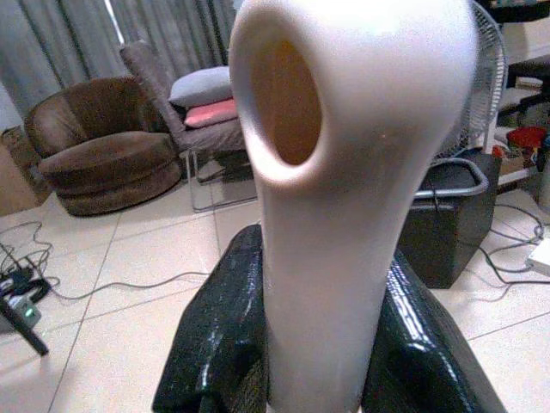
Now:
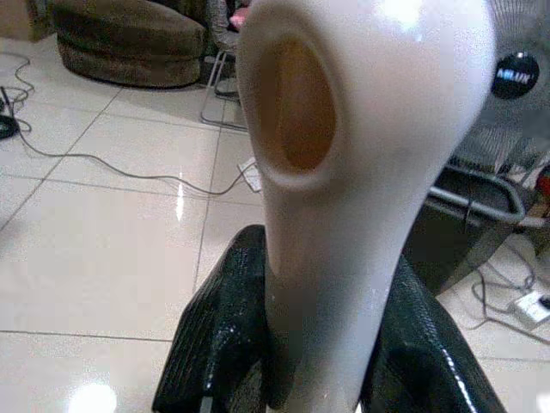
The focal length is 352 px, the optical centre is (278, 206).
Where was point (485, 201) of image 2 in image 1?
[449, 185]
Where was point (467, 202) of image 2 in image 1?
[431, 193]
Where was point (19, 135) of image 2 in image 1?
[51, 291]
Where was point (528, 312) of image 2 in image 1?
[545, 262]
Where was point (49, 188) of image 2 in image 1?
[88, 326]
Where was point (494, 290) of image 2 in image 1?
[507, 253]
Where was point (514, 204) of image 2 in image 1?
[476, 175]
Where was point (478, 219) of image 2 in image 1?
[449, 203]
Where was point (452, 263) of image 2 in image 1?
[448, 249]
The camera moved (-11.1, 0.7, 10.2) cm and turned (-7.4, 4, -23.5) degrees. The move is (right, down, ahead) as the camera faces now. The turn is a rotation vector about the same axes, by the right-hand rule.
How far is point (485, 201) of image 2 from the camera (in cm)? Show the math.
Same point in image 1: (449, 185)
Lens distortion: small
Corrected for the turn = (449, 185) rotated by (7.4, -4, 23.5) degrees = (424, 205)
Shift in x = 424 - 485 = -61 px
Pixels from centre = 424 - 278 = 146 px
Depth = (focal length · move right - pixels from centre · move ahead) / shift = (352 · (-11.1) - 146 · 10.2) / (-61) = (-3907.2 - 1489.2) / (-61) = -5396.4 / (-61) = 88.5 cm
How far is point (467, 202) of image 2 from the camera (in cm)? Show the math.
Same point in image 1: (431, 193)
Lens distortion: small
Corrected for the turn = (431, 193) rotated by (7.4, -4, 23.5) degrees = (405, 205)
Shift in x = 405 - 467 = -62 px
Pixels from centre = 405 - 278 = 127 px
Depth = (focal length · move right - pixels from centre · move ahead) / shift = (352 · (-11.1) - 127 · 10.2) / (-62) = (-3907.2 - 1295.4) / (-62) = -5202.6 / (-62) = 83.9 cm
